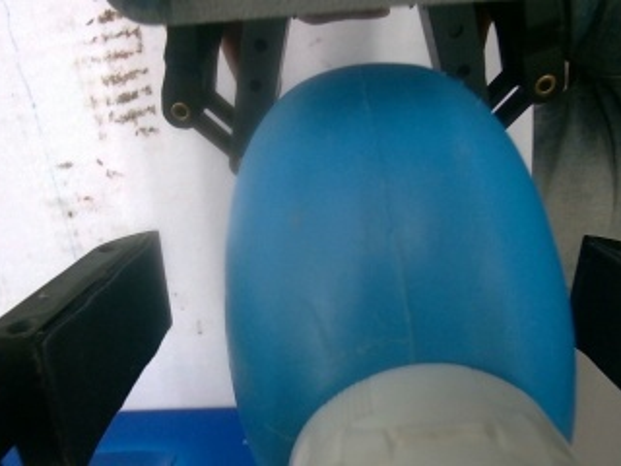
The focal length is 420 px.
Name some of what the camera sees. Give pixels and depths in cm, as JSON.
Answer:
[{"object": "bottle", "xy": [398, 241], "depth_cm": 6.3}, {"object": "pale cap", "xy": [418, 430], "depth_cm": 4.9}]

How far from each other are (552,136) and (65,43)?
0.393 meters

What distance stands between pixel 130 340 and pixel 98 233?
22.8cm

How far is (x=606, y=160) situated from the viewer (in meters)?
0.349

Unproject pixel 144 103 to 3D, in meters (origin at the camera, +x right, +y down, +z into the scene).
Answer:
(-0.100, -0.078, 0.258)

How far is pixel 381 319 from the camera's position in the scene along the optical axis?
61 millimetres

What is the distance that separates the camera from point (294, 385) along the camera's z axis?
7.6 centimetres

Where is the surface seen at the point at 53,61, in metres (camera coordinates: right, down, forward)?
(-0.154, -0.103, 0.256)

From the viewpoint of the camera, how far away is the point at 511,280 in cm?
6.3

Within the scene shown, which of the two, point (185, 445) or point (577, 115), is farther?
point (577, 115)

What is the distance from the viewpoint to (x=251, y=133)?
11.7 centimetres

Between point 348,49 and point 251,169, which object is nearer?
point 251,169

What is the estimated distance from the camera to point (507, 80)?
111 millimetres

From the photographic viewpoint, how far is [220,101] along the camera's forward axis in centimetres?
12.0

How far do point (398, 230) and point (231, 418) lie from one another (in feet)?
0.903

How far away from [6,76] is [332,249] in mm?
287

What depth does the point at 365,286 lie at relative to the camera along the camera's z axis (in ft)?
0.204
